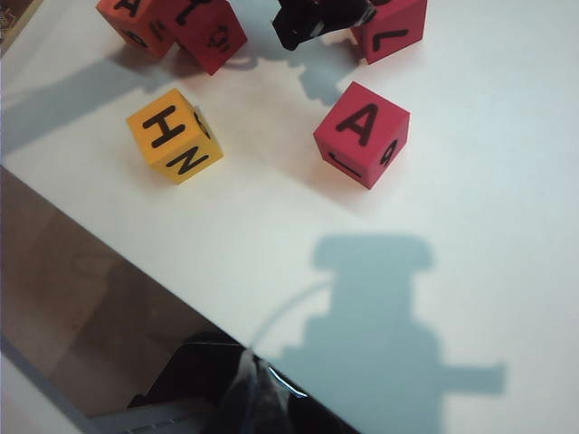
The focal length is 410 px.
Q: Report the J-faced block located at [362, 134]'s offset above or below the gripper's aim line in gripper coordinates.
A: Shift 2.3 cm down.
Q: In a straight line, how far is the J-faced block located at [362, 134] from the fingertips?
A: 22.8 cm, roughly.
